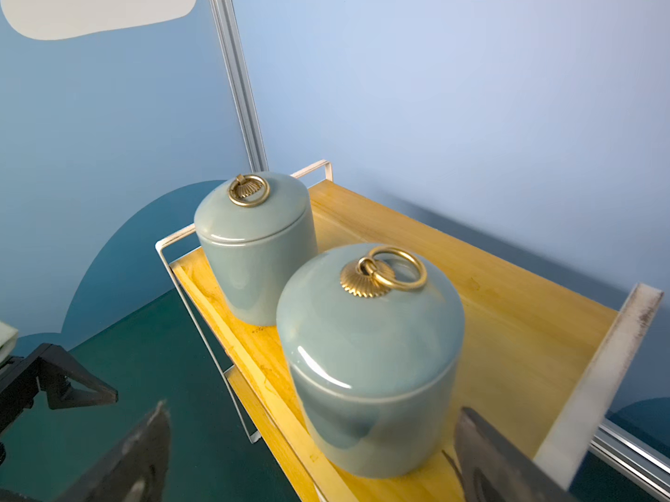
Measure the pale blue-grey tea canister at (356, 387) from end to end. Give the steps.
Physical size ≈ 10.0 cm
Edges: (341, 467), (385, 246)
Size in the image = √((385 - 341)² + (467 - 246)²) = 225 px
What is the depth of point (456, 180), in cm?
42.9
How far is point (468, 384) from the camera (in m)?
0.179
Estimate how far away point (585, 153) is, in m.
0.310
